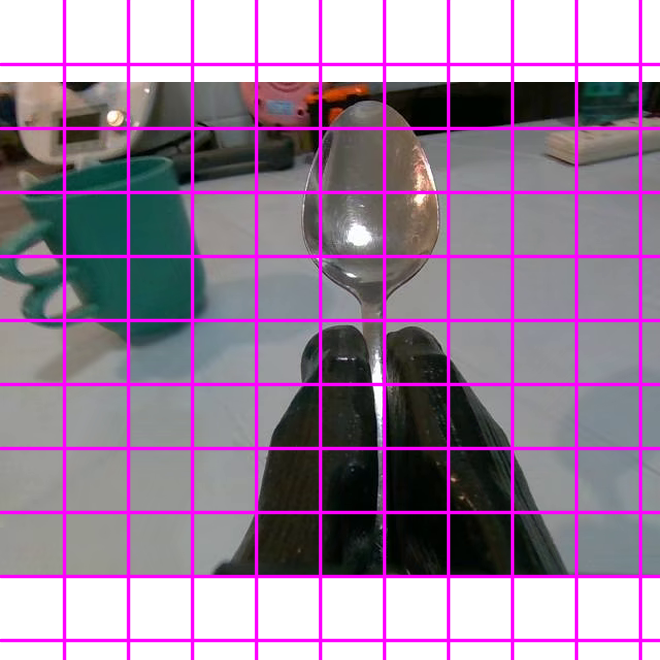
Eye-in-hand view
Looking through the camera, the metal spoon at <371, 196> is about 11.9 centimeters away.
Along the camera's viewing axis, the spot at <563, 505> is 14.3 centimeters out.
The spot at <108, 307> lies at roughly 23.7 centimeters from the camera.
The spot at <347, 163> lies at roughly 12.2 centimeters from the camera.
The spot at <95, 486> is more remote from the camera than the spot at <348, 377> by 10.0 centimeters.
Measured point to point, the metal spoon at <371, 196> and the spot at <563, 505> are 12.1 centimeters apart.
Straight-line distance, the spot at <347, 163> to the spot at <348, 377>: 7.3 centimeters.
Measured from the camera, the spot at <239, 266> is 33.3 centimeters away.
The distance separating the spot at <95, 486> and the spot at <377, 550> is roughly 15.2 centimeters.
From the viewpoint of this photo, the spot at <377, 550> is 6.9 centimeters away.
